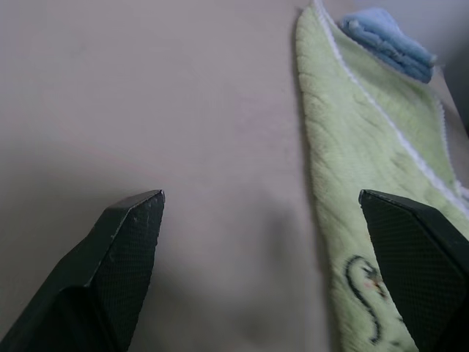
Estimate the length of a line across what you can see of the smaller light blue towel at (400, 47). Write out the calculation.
Actual size ≈ 13.7 cm
Opposite edges: (353, 13), (432, 71)
Size in the image = √((432 − 353)² + (71 − 13)²) = 98 px
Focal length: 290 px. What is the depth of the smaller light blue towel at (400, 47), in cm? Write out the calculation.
Depth = focal length × actual size ÷ size in the image = 290 × 13.7 ÷ 98 = 40.5 cm
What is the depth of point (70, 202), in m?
0.089
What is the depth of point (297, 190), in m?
0.139
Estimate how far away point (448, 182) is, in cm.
23.1
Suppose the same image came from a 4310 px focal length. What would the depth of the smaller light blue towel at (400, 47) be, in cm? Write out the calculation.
Depth = focal length × actual size ÷ size in the image = 4310 × 13.7 ÷ 98 = 602.5 cm
